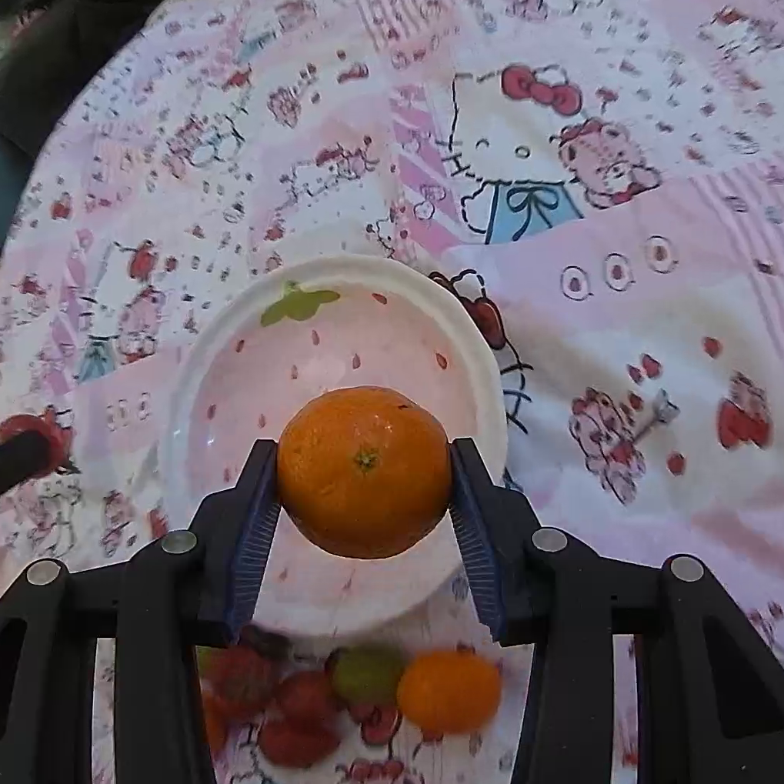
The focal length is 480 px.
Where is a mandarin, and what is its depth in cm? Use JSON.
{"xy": [364, 471], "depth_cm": 9.9}
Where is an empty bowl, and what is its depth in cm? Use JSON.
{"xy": [482, 358], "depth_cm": 20.9}
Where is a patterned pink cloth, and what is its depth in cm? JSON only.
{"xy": [728, 204], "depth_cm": 17.2}
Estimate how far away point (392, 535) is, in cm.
9.8
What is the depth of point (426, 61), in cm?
30.6
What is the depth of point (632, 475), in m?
0.175
